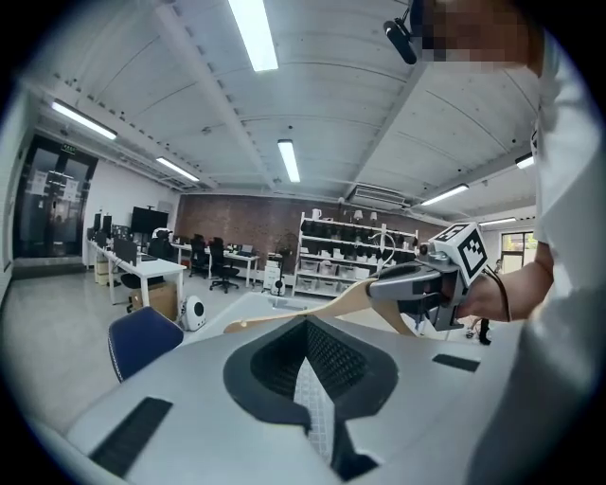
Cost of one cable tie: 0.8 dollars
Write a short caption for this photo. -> Fisheye view of a gripper in a workshop office
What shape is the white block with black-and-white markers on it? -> A cube
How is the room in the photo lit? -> It is lit mostly by long, bright white strip lights on the ceiling.
Guess how far pixel [314, 129] is from the lens. Report lengths in m. Round it. -> 1.7
Tell me the distance from the camera to pixel [275, 227]. Report lengths in m. Round it. -> 4.0
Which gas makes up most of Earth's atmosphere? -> Nitrogen
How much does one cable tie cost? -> One cable tie costs 0.8 dollars.
Determine whether the brick wall seen at [247, 213] is positioned at a distance of less than 8 metres from the camera. -> Yes.
